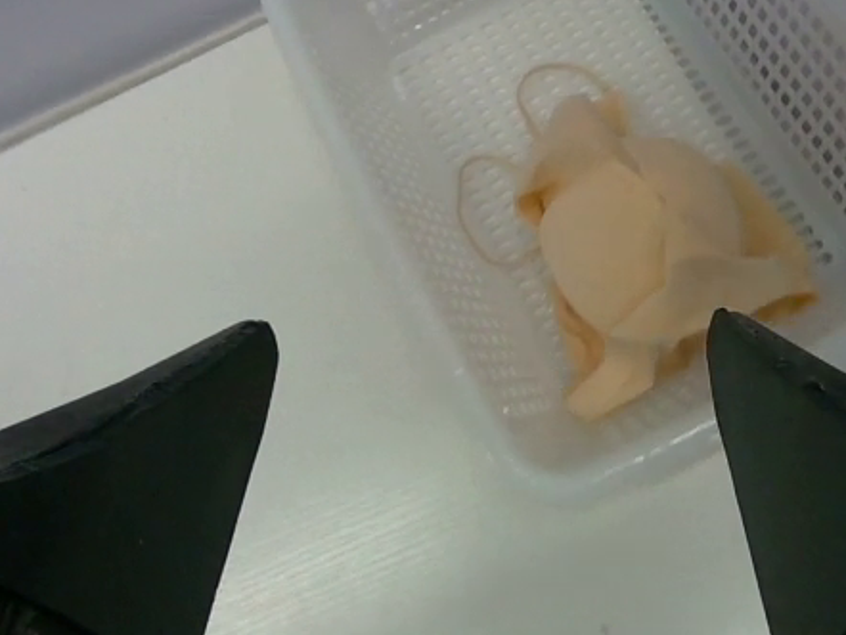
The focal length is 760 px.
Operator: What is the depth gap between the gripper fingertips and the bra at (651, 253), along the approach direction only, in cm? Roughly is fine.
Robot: 14 centimeters
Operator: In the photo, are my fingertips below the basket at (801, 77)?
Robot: yes
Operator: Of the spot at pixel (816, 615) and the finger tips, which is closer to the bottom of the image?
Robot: the spot at pixel (816, 615)
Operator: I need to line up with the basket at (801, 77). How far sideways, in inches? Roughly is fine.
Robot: 6 inches right
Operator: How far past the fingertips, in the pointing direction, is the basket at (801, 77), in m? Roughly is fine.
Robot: 0.25 meters
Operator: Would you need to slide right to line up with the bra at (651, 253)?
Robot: yes
